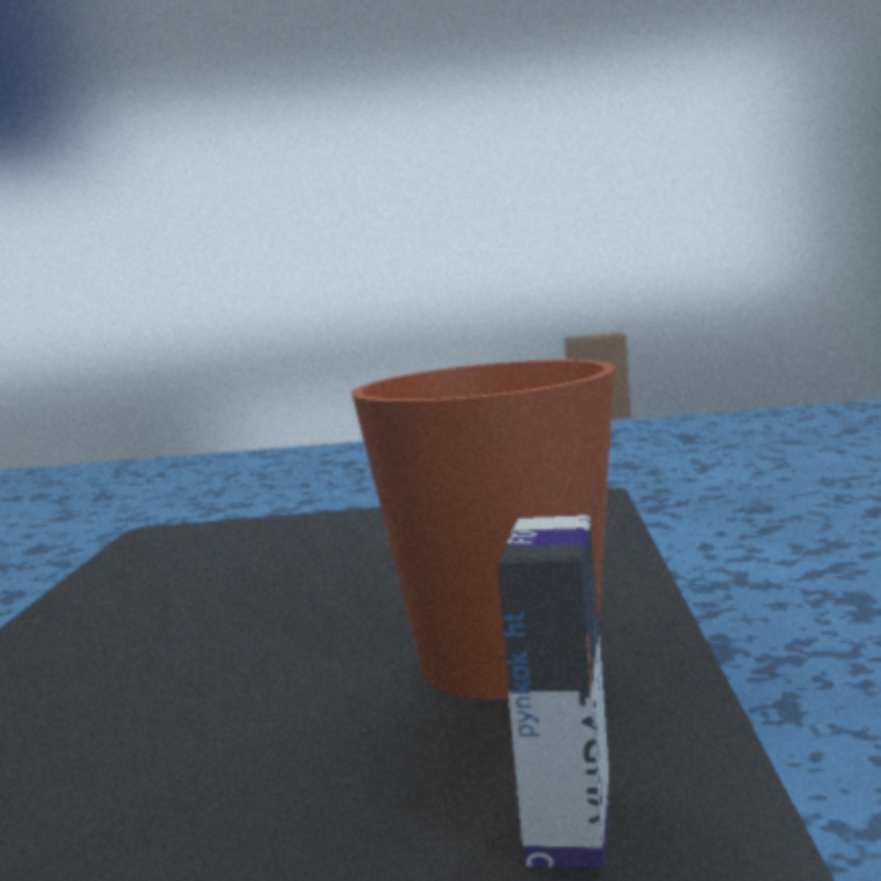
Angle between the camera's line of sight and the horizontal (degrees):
10
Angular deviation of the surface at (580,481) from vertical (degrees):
8
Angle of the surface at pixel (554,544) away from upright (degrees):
90
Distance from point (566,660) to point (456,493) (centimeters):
8
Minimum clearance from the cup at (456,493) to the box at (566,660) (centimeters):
4
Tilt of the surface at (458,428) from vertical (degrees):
7
